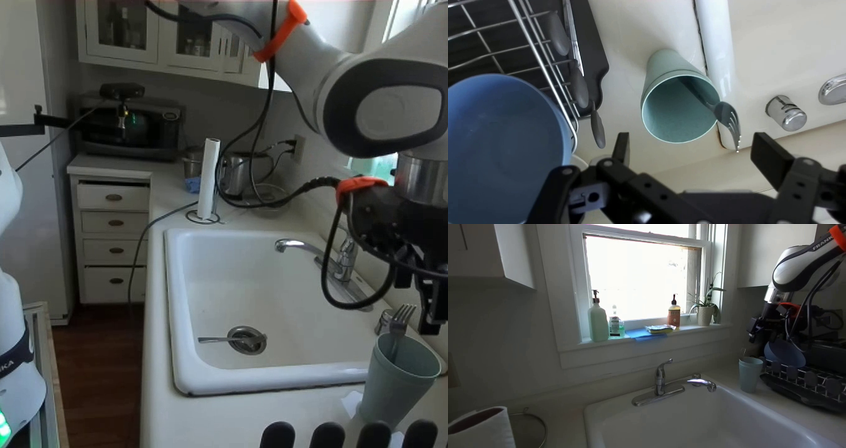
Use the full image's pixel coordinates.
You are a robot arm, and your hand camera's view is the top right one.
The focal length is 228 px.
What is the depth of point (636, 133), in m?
0.436
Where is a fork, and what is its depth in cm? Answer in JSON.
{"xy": [724, 113], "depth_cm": 24.0}
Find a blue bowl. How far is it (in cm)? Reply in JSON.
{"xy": [504, 140], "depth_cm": 30.8}
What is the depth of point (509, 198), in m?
0.282
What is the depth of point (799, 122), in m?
0.369
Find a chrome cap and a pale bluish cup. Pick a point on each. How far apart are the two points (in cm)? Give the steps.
Chrome cap: pixel (786, 115), depth ≈ 37.2 cm
Pale bluish cup: pixel (679, 115), depth ≈ 30.2 cm
Offset across the image ≈ 18.4 cm
Depth offset = 37.2 − 30.2 = 7.0 cm
Straight-line distance = √(offset across the image² + depth offset²) = √(18.4² + 7.0²) = 19.7 cm
